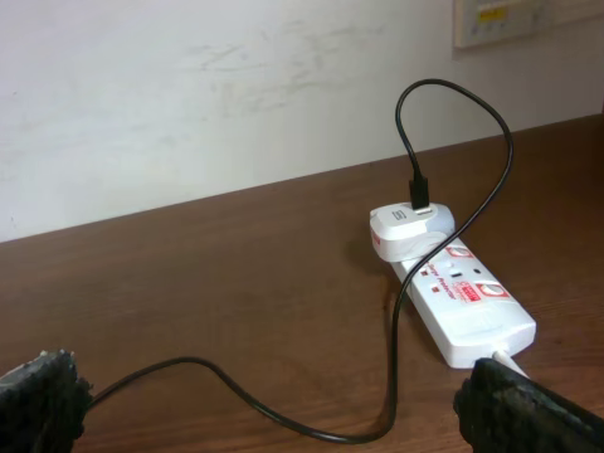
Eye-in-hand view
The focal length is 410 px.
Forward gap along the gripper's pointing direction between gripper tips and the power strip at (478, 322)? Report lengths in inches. ~6.3in
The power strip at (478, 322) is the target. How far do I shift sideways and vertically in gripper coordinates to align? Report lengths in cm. 14.1cm to the right and 10.9cm down
